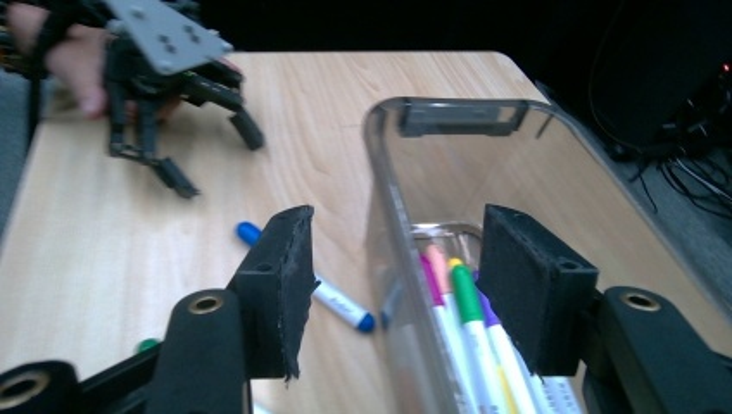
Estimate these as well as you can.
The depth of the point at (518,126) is 28.4 centimeters.
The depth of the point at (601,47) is 132.2 centimeters.
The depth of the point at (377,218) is 26.8 centimeters.
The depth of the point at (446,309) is 27.9 centimeters.
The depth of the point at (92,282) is 27.1 centimeters.
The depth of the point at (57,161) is 33.0 centimeters.
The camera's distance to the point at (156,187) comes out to 33.0 centimeters.
